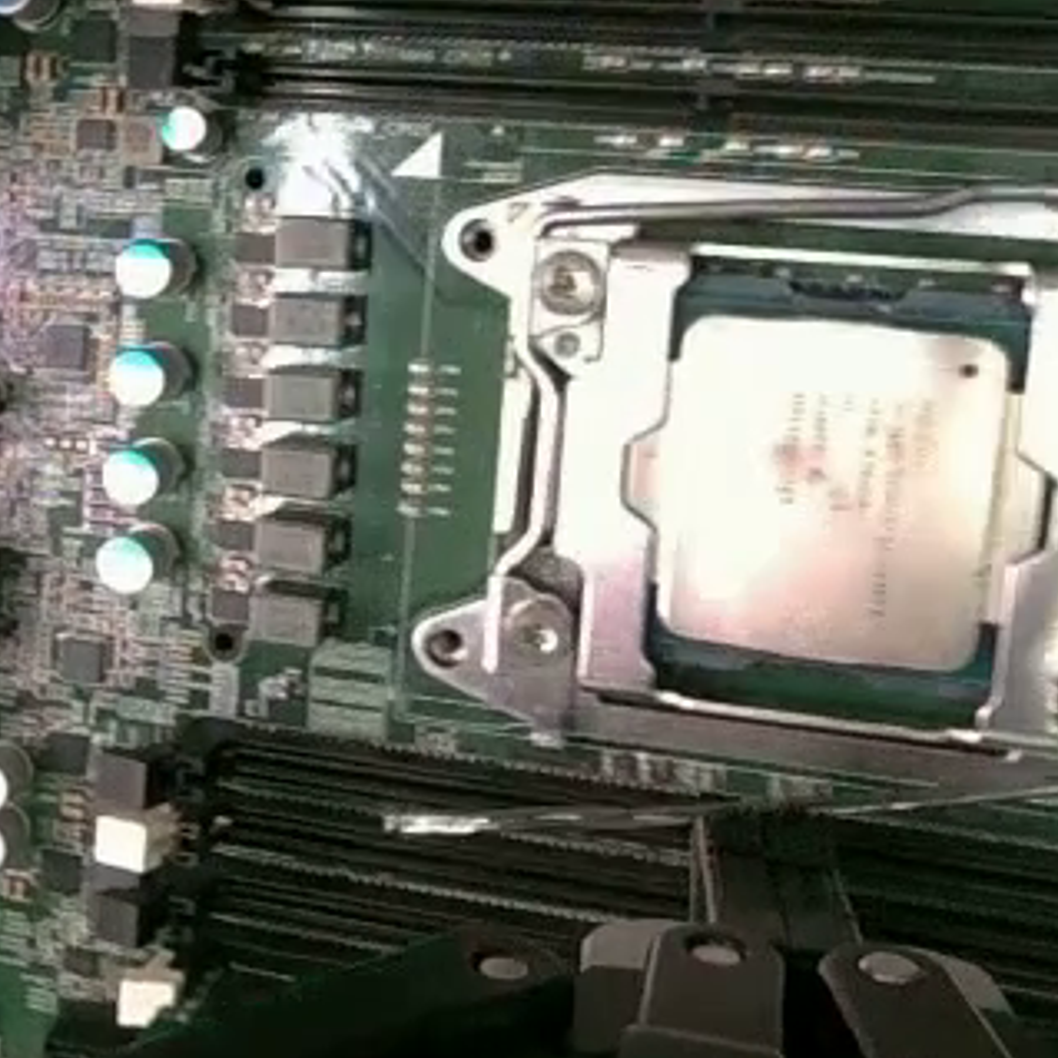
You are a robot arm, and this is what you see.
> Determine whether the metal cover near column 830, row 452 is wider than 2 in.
No.
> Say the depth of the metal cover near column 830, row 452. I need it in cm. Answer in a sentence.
Looking through the camera, the metal cover near column 830, row 452 is about 16.1 cm away.
